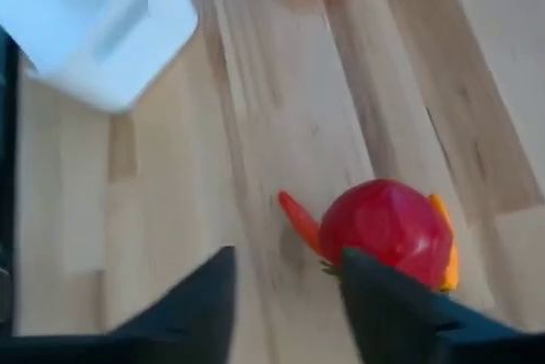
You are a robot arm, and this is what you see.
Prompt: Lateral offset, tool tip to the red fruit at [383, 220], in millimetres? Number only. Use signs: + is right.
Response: 46

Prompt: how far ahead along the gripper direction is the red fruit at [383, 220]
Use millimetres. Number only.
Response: 58

